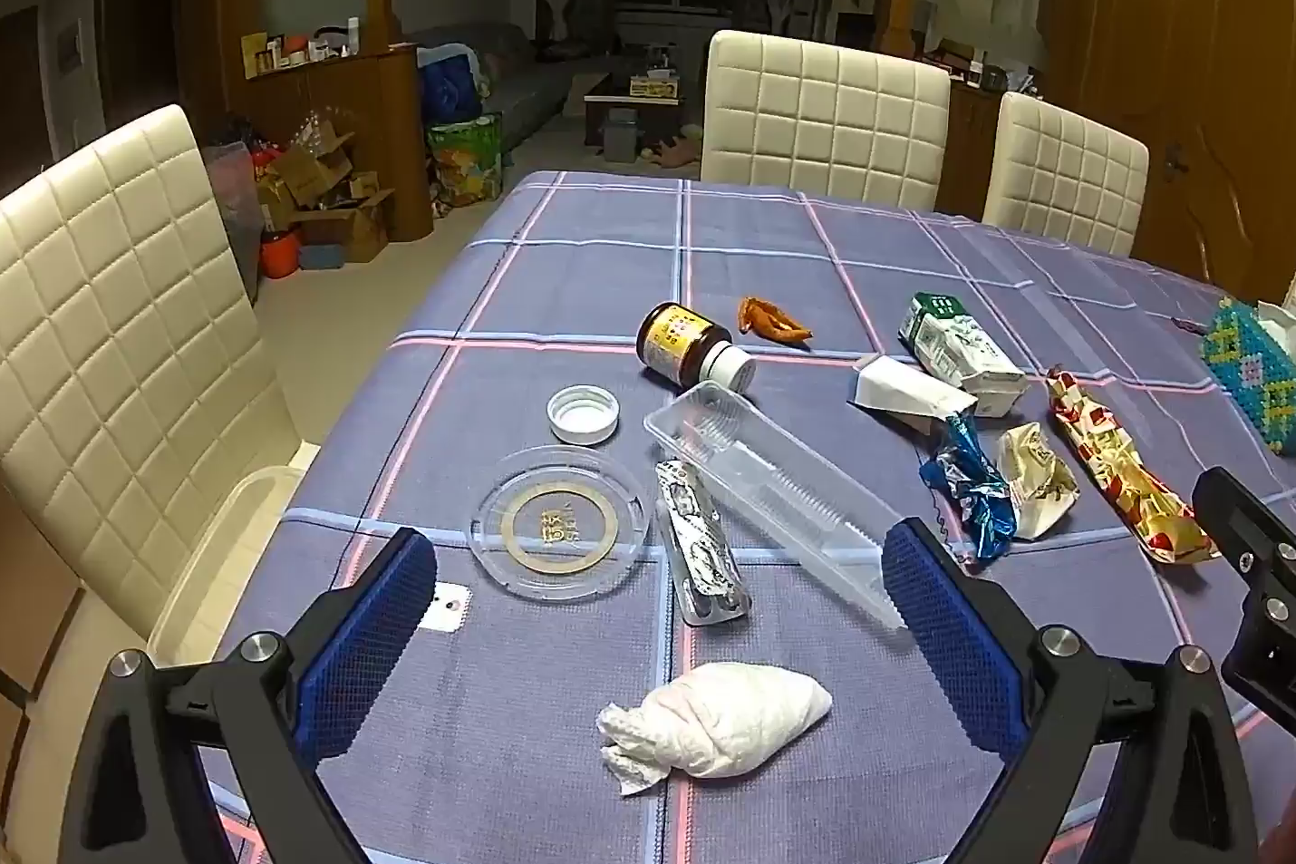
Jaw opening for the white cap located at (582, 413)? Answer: Around 4.3 cm across.
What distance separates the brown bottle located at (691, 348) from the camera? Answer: Approximately 32.9 cm.
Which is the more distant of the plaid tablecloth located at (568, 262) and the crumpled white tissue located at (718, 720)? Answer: The more distant is the plaid tablecloth.
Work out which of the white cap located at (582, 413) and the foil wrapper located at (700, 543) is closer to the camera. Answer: The foil wrapper, by the look of it.
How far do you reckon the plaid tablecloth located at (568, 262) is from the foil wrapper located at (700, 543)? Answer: About 32.8 cm.
